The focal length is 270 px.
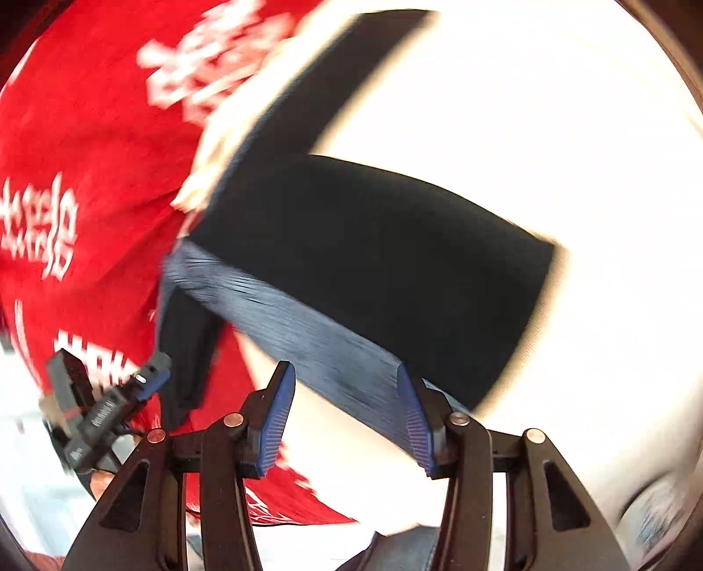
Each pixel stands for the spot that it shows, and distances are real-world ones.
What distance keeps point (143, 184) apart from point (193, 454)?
1.299 feet

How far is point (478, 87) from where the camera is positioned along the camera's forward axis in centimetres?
13.7

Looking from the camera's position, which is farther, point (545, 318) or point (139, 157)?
point (139, 157)

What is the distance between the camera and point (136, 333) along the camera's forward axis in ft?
1.63

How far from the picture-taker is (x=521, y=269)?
0.13 m

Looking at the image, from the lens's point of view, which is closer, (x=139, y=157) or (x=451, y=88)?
(x=451, y=88)

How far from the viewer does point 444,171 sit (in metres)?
0.16

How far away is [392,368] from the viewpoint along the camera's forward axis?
149mm

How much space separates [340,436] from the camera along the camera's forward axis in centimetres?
20.1

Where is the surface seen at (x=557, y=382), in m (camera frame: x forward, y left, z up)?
(0.120, -0.127, -0.050)

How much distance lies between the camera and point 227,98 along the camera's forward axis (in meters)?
0.25

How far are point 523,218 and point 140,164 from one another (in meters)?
0.44

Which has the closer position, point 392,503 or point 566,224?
point 566,224

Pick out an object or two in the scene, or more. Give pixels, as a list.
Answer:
- grey-blue waistband (308, 334)

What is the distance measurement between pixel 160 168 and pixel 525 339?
1.481 feet

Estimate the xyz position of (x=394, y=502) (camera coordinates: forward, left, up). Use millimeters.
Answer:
(176, -40, -169)

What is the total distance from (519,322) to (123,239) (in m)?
0.52

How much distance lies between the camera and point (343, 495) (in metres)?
0.21
